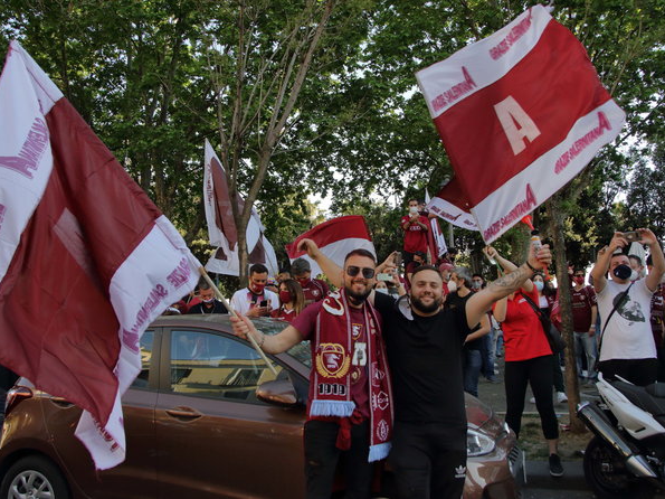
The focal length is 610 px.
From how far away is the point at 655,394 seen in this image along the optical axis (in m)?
4.86

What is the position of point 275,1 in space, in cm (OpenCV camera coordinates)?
(-110, -476, 1163)

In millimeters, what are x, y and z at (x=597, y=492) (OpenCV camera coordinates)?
(2170, 1992, 5029)

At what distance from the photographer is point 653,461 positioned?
467cm

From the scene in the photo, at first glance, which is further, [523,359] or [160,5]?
[160,5]

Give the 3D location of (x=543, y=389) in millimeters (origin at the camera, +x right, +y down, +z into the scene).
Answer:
(1873, 1245, 5431)

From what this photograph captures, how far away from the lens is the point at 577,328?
10.2 m

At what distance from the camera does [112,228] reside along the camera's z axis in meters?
3.29

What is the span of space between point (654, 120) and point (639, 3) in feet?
40.2

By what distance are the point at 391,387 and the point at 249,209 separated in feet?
25.2

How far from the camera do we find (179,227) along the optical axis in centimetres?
2294

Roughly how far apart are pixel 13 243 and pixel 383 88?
1374cm

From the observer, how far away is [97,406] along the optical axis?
9.73 ft

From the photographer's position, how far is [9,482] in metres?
4.66

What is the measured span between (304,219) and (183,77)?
7.45 metres

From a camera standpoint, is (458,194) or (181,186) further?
(181,186)

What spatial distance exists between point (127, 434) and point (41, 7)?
11592 millimetres

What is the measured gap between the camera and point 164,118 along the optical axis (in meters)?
16.8

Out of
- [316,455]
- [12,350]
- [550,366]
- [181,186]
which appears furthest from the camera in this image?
[181,186]

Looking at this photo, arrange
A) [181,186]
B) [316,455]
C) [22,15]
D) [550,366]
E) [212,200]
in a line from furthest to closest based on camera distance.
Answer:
[181,186] > [22,15] > [212,200] > [550,366] > [316,455]

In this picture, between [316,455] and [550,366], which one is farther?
[550,366]

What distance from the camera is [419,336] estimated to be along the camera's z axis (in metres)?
3.44

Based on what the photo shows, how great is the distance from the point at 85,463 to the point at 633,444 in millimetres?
4184
